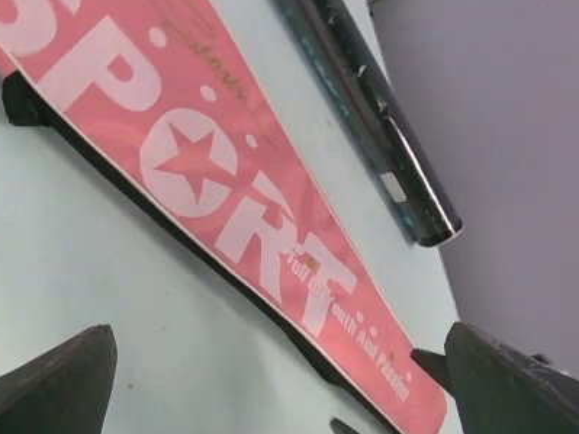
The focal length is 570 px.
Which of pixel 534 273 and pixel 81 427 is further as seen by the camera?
pixel 534 273

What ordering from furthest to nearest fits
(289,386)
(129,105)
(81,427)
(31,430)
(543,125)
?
(543,125), (289,386), (129,105), (81,427), (31,430)

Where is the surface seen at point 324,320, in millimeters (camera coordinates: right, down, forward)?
(37, 107, 581)

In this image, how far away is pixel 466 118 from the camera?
0.864 meters

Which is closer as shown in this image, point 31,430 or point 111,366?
point 31,430

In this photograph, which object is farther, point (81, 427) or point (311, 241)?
point (311, 241)

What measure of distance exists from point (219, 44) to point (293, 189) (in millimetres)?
166

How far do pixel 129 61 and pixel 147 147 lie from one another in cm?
7.9

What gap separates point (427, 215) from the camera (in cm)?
74.9

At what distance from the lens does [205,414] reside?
0.485m

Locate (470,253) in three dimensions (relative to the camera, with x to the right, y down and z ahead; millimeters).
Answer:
(284, 58, 883)

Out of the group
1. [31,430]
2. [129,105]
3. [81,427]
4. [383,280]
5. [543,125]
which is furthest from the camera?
[543,125]

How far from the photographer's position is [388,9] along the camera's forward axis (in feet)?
3.046

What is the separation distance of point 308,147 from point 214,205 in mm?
195

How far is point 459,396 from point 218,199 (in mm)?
417

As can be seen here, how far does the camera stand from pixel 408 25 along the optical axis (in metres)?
0.909

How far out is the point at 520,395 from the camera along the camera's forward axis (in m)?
0.100

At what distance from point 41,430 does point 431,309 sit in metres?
0.725

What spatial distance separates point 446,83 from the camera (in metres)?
0.880

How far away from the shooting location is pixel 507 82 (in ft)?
2.689

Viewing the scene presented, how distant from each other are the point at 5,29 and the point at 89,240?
0.167 m

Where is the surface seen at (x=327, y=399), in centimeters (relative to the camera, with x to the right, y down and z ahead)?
(4.1, 19.5, 59.2)

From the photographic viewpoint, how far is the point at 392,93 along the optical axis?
735 mm
